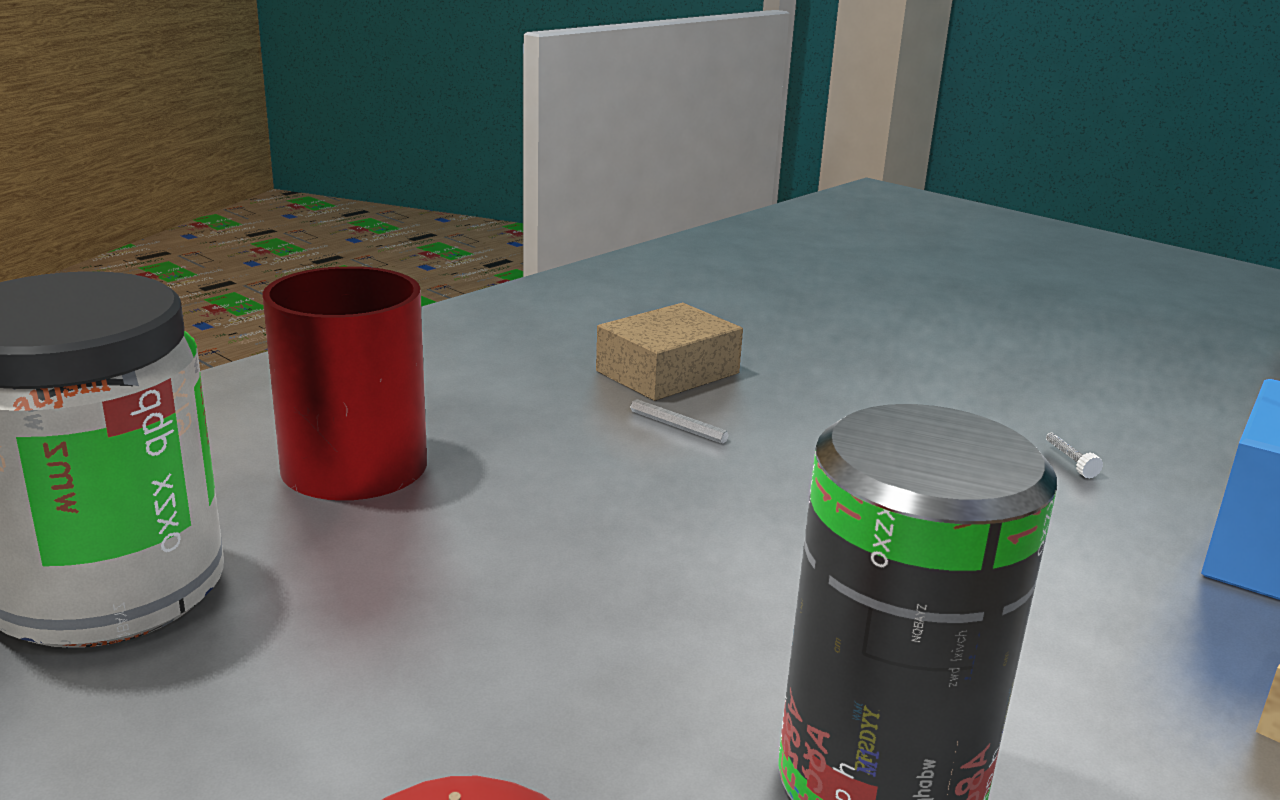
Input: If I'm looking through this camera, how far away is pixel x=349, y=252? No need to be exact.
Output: 383 cm
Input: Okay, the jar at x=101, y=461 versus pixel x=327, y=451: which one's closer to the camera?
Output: The jar at x=101, y=461
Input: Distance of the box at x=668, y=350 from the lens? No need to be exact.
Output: 62 cm
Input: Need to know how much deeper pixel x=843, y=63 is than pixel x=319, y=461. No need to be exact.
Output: 291 cm
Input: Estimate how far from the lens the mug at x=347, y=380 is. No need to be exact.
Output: 50 cm
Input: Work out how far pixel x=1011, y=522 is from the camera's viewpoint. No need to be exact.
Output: 30 cm
